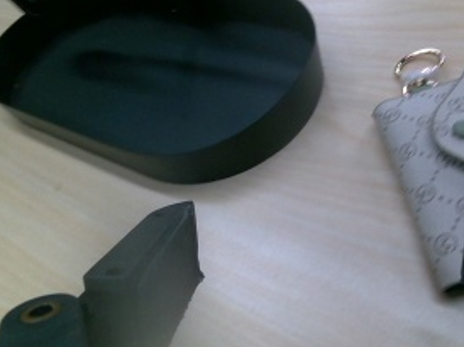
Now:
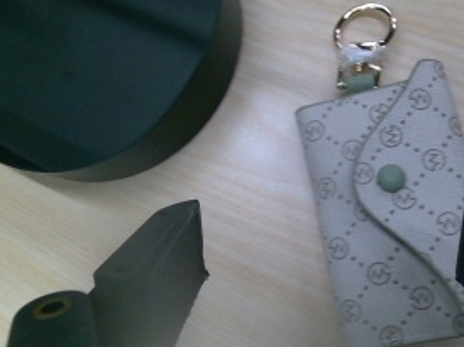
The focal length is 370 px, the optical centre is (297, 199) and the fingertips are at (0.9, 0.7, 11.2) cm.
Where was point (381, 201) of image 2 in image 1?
[459, 144]
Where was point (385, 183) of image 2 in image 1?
[460, 132]
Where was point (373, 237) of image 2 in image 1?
[457, 178]
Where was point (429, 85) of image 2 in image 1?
out of view
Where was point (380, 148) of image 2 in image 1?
[450, 112]
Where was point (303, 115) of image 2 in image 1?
[382, 107]
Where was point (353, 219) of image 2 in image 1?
[435, 168]
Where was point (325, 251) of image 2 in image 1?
[412, 204]
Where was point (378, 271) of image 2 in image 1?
out of view
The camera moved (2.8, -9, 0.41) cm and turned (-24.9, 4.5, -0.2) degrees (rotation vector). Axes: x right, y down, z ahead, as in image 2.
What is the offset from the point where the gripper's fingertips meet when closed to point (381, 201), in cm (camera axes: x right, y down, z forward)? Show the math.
Same point in image 1: (459, 144)
Lens distortion: small
With the camera's turn undone = (459, 144) rotated by (24.9, -4.5, 0.2) degrees = (451, -38)
Disparity in y = -38 - 201 = -239 px
Pixels from centre = -38 - 199 = -237 px
Depth = (focal length * move down - pixels from centre * move ahead) / disparity = (370 * (-9) - (-237) * 0.41) / (-239) = (-3330 - (-97.17)) / (-239) = -3232.83 / (-239) = 13.5 cm
Right of the camera = (x - centre x) * depth / focal length = (381 - 297) * 13.5 / 370 = 3.1 cm
Down from the camera = (y - centre y) * depth / focal length = (201 - 199) * 13.5 / 370 = 0.1 cm
From the fingertips = (right, down, depth) - fingertips = (3.1, 0.1, 13.5) - (0.9, 0.7, 11.2) = (2.2, -0.6, 2.3) cm
Would closing now pinch that exact spot? no
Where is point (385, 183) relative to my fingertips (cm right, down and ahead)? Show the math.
Same point in image 1: (460, 132)
Lens distortion: small
With the camera's turn undone = (460, 132) rotated by (24.9, -4.5, 0.2) degrees = (455, -55)
Disparity in y = -55 - 183 = -238 px
Pixels from centre = -55 - 199 = -254 px
Depth = (focal length * move down - pixels from centre * move ahead) / disparity = (370 * (-9) - (-254) * 0.41) / (-238) = (-3330 - (-104.14)) / (-238) = -3225.86 / (-238) = 13.6 cm
Right of the camera = (x - centre x) * depth / focal length = (385 - 297) * 13.6 / 370 = 3.2 cm
Down from the camera = (y - centre y) * depth / focal length = (183 - 199) * 13.6 / 370 = -0.6 cm
From the fingertips = (right, down, depth) - fingertips = (3.2, -0.6, 13.6) - (0.9, 0.7, 11.2) = (2.3, -1.3, 2.4) cm
Would closing now pinch that exact spot? no
